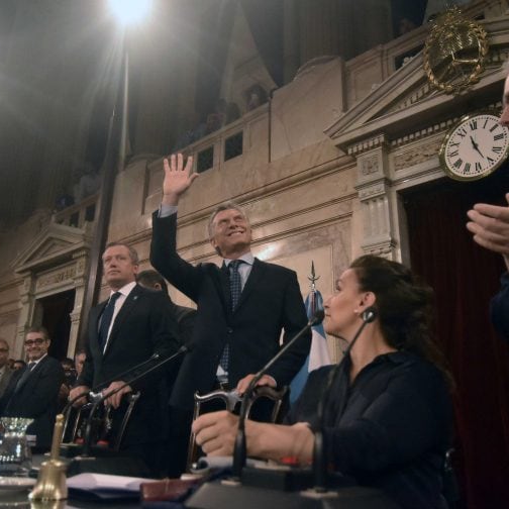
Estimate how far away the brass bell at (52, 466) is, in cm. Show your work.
Edges: (57, 415), (57, 506)
Actual span across the line of sight ~ 16.0 cm
Span in pixels = 506 - 415 = 91 px
Focal length ~ 520 px
Depth = focal length * actual span / span in pixels = 520 * 16.0 / 91 = 91.4 cm
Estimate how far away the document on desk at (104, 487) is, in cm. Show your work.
Edges: (66, 483), (141, 490)
Actual span across the line of sight ~ 13.9 cm
Span in pixels = sqrt((141 - 66)**2 + (490 - 483)**2) = 75 px
Depth = focal length * actual span / span in pixels = 520 * 13.9 / 75 = 96.4 cm
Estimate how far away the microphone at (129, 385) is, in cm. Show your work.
Edges: (185, 345), (82, 455)
Actual span across the line of sight ~ 38.3 cm
Span in pixels = sqrt((185 - 82)**2 + (455 - 345)**2) = 151 px
Depth = focal length * actual span / span in pixels = 520 * 38.3 / 151 = 131.9 cm
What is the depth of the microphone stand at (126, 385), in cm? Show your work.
Edges: (60, 412), (158, 362)
Actual span across the line of sight ~ 41.0 cm
Span in pixels = sqrt((158 - 60)**2 + (412 - 362)**2) = 110 px
Depth = focal length * actual span / span in pixels = 520 * 41.0 / 110 = 193.8 cm
